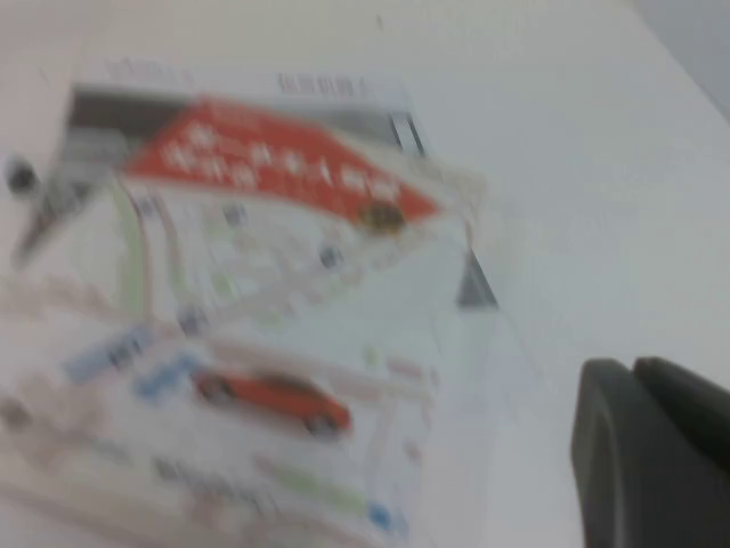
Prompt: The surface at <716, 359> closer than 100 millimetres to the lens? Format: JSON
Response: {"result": false}

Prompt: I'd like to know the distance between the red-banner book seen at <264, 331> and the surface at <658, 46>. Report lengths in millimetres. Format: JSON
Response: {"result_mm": 538}

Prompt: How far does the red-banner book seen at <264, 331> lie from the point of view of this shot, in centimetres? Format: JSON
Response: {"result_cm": 28.3}

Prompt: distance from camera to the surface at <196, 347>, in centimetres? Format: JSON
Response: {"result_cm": 27.2}

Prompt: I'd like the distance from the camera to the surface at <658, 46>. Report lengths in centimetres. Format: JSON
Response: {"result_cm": 64.5}

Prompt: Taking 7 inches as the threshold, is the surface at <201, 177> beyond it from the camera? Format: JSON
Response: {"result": true}

